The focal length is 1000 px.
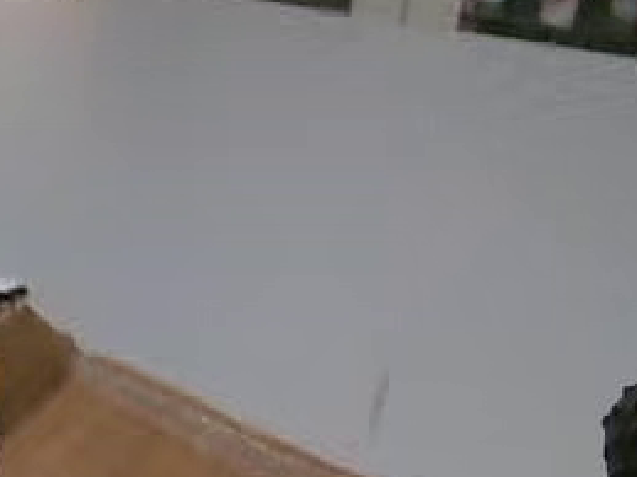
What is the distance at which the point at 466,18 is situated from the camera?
1.12 m

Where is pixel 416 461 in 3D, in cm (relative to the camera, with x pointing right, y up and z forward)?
(2.7, -6.2, 27.6)

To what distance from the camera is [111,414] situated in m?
0.27

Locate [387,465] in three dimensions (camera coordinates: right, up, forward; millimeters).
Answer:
(19, -63, 272)

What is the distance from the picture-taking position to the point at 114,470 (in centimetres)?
25.0

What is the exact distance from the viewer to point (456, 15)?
1.11 m

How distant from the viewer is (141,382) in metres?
0.29

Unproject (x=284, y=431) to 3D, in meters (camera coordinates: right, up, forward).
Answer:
(-0.010, -0.055, 0.280)

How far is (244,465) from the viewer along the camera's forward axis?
258 mm

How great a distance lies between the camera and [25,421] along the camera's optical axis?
26.4 centimetres

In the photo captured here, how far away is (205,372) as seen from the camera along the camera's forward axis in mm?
300

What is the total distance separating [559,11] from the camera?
111.4 cm
